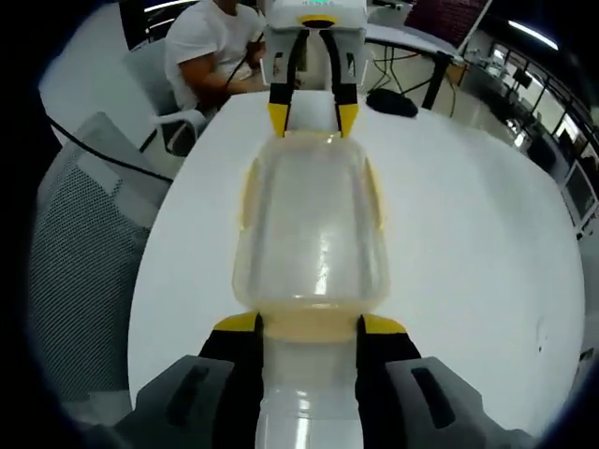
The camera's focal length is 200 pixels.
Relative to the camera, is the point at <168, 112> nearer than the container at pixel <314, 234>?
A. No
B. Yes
A.

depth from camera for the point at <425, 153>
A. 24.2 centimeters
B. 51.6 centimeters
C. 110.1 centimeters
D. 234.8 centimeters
A.

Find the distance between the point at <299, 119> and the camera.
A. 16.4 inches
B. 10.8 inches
B.

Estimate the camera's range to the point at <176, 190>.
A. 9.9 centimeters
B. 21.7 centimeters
B.

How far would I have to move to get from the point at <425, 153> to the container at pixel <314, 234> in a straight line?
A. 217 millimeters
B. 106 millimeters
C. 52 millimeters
A.

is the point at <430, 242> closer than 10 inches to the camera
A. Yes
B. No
A.

